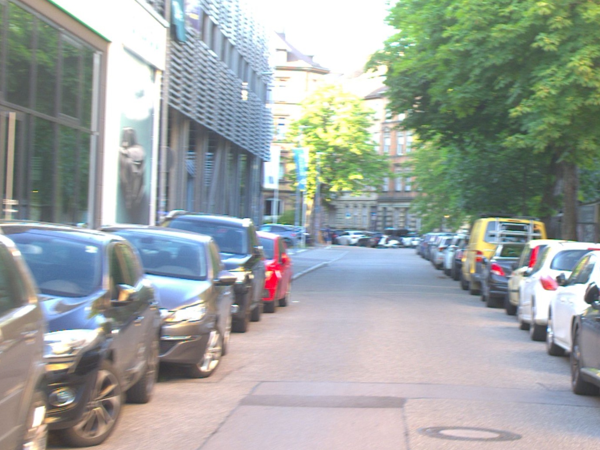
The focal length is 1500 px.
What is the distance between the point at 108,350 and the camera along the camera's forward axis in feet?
33.5

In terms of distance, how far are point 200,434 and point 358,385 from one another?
4.20m

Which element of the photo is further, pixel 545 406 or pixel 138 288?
pixel 545 406

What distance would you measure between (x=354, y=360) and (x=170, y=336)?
5.32m

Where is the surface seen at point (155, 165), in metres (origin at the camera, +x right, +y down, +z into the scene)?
(-3.10, -1.26, 32.17)

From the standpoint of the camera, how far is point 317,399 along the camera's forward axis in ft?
46.1

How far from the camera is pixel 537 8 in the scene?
33.5 m

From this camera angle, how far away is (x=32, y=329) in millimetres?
7926

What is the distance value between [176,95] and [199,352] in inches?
850

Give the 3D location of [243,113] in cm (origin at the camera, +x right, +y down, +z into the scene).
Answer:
(-195, -380, 5151)

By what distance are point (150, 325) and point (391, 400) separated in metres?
3.16

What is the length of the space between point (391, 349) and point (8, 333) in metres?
12.7

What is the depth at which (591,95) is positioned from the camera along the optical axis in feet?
107

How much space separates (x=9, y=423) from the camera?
7404 millimetres

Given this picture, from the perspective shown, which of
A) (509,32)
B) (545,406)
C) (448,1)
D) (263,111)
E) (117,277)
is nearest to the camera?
(117,277)

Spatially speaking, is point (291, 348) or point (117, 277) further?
point (291, 348)

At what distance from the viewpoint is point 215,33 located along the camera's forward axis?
46.8 metres

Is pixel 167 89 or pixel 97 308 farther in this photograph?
pixel 167 89

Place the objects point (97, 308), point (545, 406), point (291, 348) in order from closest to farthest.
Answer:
point (97, 308) < point (545, 406) < point (291, 348)

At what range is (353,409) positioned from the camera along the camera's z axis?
515 inches

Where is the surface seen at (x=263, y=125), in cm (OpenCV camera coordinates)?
(-139, -378, 5737)

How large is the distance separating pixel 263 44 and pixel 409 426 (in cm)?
4555

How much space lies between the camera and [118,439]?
10.4 m
